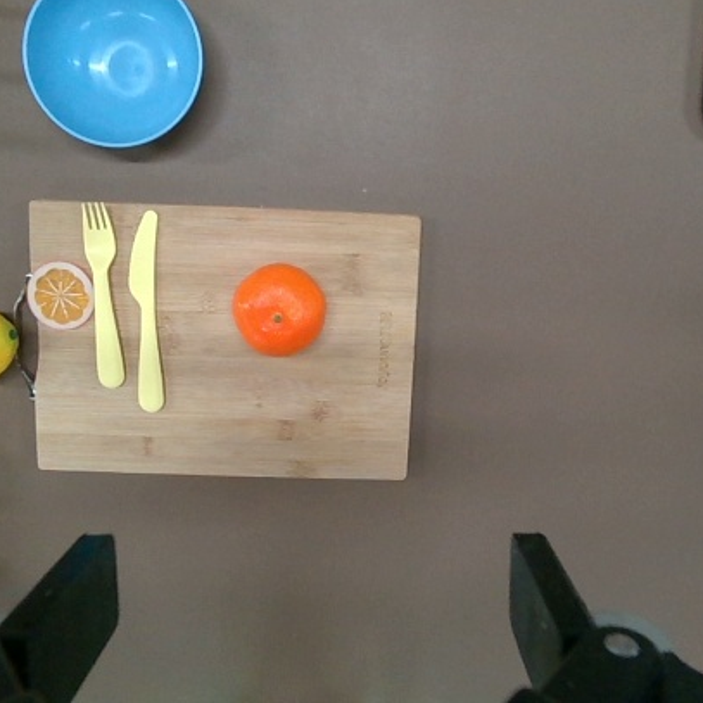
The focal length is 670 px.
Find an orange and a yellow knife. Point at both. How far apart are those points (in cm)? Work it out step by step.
Orange: pixel (277, 301), depth ≈ 52.2 cm
Yellow knife: pixel (142, 258), depth ≈ 56.4 cm
Difference across the image ≈ 12.4 cm
Depth difference = 56.4 − 52.2 = 4.2 cm
Total distance = √(difference across the image² + depth difference²) = √(12.4² + 4.2²) = 13.1 cm
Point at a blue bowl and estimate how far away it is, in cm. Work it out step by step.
Position in the image: (113, 45)
Opposite edges: (40, 102), (186, 6)
Size in the image = √((186 − 40)² + (102 − 6)²) = 175 px
True size ≈ 13.5 cm
Distance from the camera = focal length × true size ÷ size in the image = 670 × 13.5 ÷ 175 = 51.7 cm
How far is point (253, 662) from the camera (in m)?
0.640
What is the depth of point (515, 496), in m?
0.626
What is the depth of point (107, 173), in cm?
56.9
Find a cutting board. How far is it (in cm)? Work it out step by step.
Position in the image: (315, 413)
Opposite edges: (39, 333), (413, 350)
Size in the image = √((413 − 39)² + (350 − 333)²) = 374 px
True size ≈ 32.3 cm
Distance from the camera = focal length × true size ÷ size in the image = 670 × 32.3 ÷ 374 = 57.9 cm
